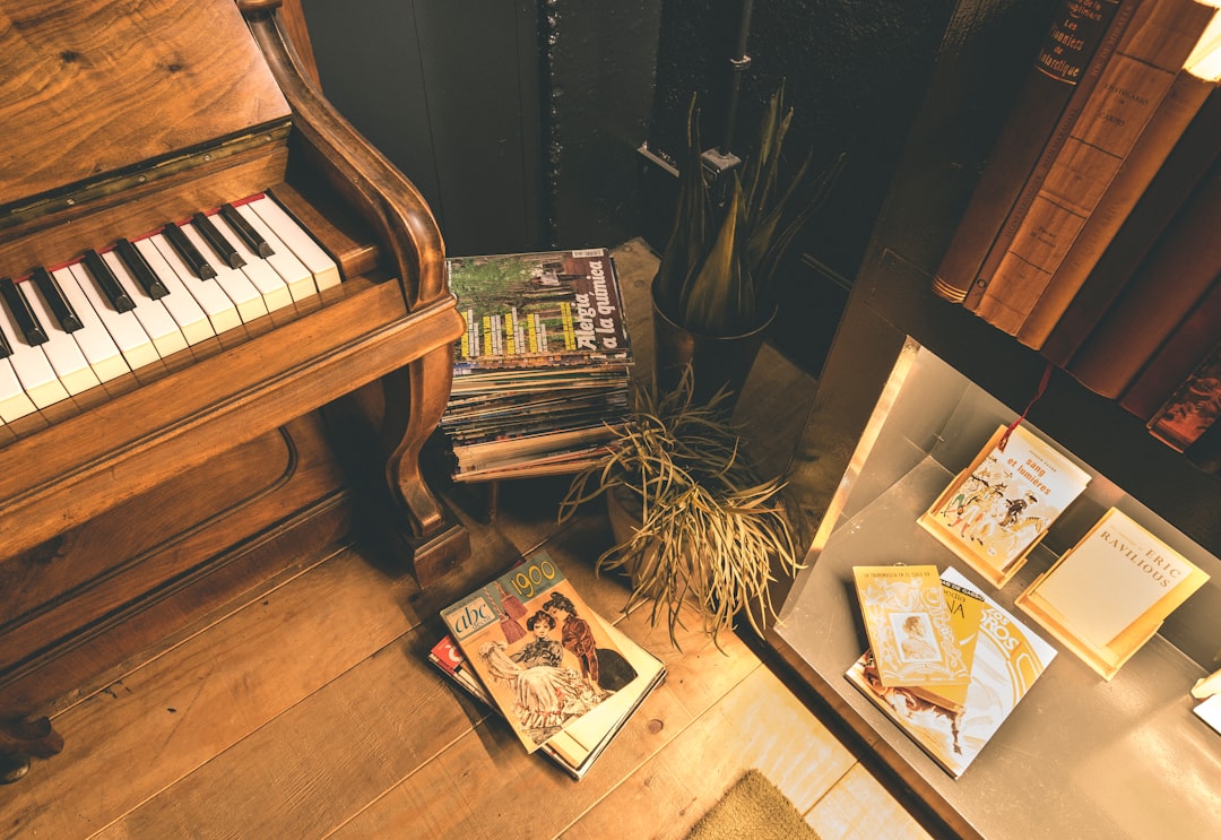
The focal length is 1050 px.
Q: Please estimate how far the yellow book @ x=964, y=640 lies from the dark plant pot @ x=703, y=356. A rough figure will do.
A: The distance is about 2 ft.
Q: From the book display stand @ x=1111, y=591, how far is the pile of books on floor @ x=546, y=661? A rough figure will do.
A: They're about 3 ft apart.
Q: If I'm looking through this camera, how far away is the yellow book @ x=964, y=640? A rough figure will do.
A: Close to 5 ft.
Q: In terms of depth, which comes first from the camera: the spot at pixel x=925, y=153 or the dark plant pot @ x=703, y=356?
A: The spot at pixel x=925, y=153, I think.
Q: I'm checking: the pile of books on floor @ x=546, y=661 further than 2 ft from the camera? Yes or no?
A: yes
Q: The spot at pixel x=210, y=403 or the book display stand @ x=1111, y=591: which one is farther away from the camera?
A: That's the book display stand @ x=1111, y=591.
